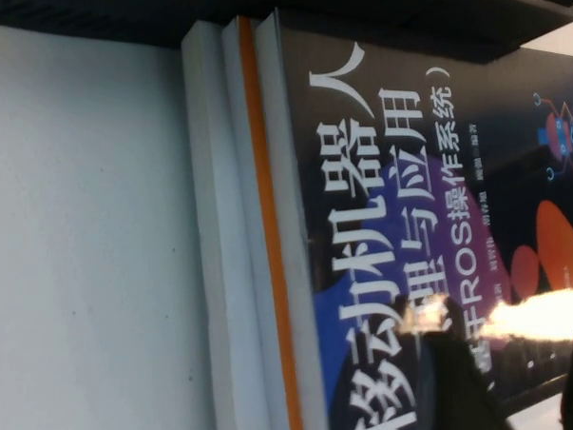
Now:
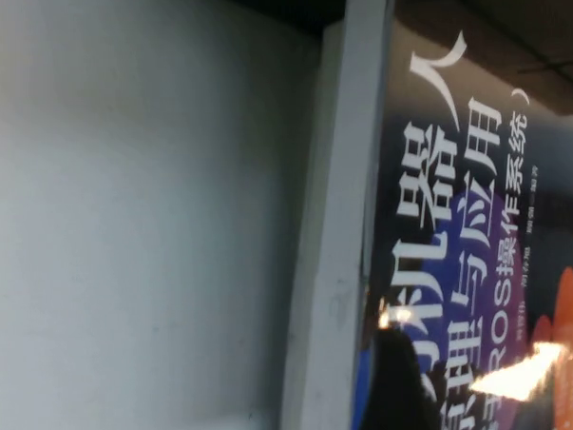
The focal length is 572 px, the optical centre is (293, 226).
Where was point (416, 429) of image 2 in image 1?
on the gripper
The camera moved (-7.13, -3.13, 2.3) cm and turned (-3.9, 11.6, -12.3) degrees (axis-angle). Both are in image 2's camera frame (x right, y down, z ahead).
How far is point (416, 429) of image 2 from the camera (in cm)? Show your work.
In image 1: it moves with the camera, so can't triangulate
Depth by eye ~ 7.6 cm
